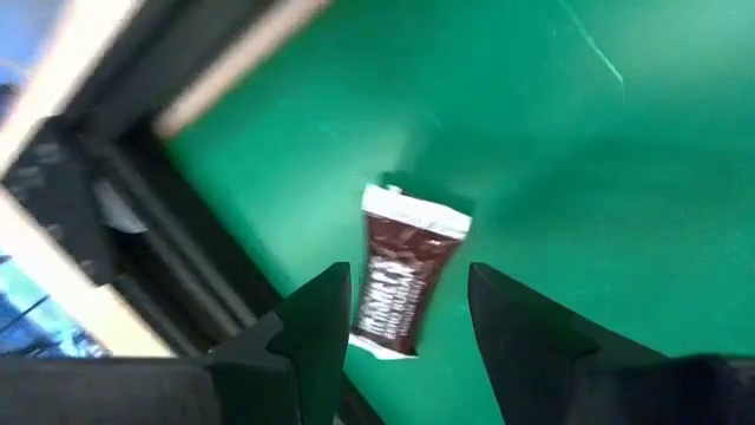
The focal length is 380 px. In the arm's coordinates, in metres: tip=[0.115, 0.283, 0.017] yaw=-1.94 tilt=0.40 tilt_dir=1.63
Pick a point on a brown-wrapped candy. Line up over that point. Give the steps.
Brown-wrapped candy: at (401, 274)
Spot straight below the gripper: (428, 254)
Error right in the picture ≈ -0.009 m
Error up in the picture ≈ -0.010 m
Picture right, in the arm's axes = (cos(yaw), sin(yaw)) = (cos(-1.94), sin(-1.94)) = (-0.361, -0.933)
Picture up, in the arm's axes = (-sin(yaw), cos(yaw)) = (0.933, -0.361)
Move = error right · picture right + error up · picture up = -0.009 · (-0.361, -0.933) + (-0.010) · (0.933, -0.361) = (-0.006, 0.012) m
Target = tip + move = (0.115, 0.283) + (-0.006, 0.012) = (0.109, 0.295) m
Length of the move = √((-0.006)² + 0.012²) = 0.013 m
Already lined up (within 0.02 m)? 0.013 < 0.02, so yes
